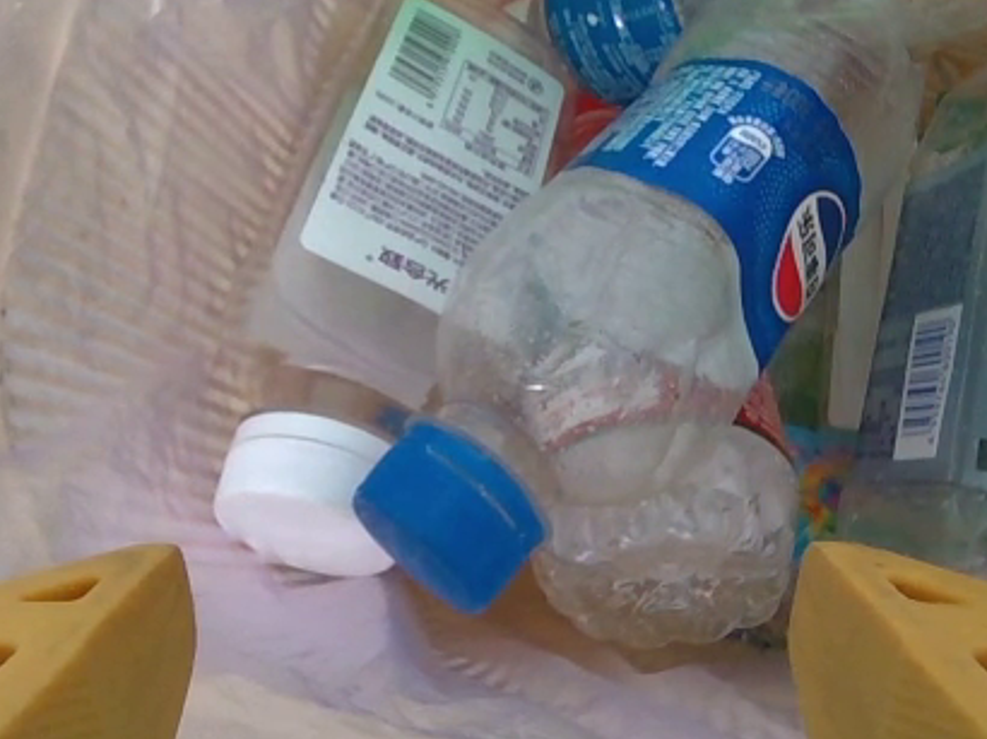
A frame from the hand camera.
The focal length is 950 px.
Tell me: does a rightward step of the gripper take it away from the bin at pixel (83, 205)?
Answer: yes
If I nudge the gripper to the left, will it move away from the blue-capped bottle?
Answer: yes
Would 5.1 centimeters of travel straight ahead put the fingertips short of the bin at pixel (83, 205)?
Answer: yes
